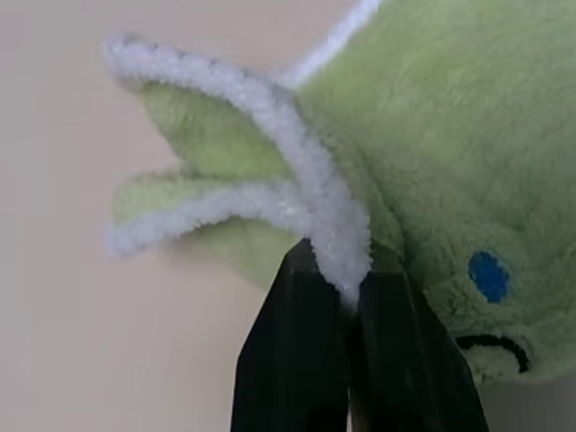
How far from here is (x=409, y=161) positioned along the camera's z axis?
0.163 m

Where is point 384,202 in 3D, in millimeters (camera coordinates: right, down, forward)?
(23, -3, 150)

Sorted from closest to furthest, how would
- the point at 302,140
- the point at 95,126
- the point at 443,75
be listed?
the point at 302,140, the point at 443,75, the point at 95,126

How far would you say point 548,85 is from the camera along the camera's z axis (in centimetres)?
16.1

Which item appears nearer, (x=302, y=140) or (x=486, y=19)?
(x=302, y=140)

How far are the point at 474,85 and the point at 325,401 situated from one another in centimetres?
11.8

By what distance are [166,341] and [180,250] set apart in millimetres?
30

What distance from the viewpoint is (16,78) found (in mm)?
270

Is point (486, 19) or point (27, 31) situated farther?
point (27, 31)

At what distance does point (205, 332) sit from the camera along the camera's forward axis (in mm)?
193

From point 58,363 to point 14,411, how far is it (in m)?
0.024

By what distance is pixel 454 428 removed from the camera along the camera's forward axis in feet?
0.241

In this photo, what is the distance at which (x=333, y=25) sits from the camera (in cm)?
20.0

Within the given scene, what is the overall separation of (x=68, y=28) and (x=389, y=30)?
15.1 cm

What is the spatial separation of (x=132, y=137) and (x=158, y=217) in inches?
3.04

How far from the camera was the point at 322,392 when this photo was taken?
79 mm

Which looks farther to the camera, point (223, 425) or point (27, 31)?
point (27, 31)

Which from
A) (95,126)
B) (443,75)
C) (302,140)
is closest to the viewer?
(302,140)

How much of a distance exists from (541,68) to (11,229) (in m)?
0.201

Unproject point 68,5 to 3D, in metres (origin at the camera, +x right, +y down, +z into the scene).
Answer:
(-0.099, -0.094, 0.268)

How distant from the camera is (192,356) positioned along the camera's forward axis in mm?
192

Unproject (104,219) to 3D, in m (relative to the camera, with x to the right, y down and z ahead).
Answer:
(-0.068, 0.001, 0.223)

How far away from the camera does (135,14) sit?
247 mm
